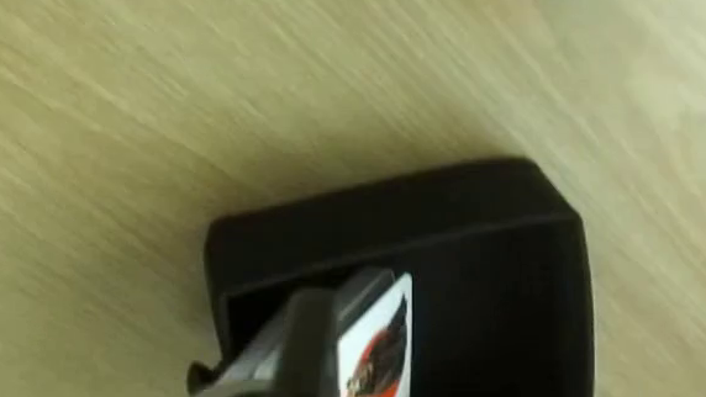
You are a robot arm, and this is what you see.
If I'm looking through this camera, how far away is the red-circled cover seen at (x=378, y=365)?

~43.2 cm

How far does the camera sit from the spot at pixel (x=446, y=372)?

~49.4 cm

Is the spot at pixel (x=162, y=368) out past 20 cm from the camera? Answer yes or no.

yes

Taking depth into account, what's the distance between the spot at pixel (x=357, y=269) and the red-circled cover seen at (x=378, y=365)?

~4.7 cm

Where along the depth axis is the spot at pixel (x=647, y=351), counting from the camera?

~52.3 cm

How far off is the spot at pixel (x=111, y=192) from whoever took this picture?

~42.2 cm

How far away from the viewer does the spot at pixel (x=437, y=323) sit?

~48.0 cm

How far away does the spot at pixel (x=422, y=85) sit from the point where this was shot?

~42.8 cm

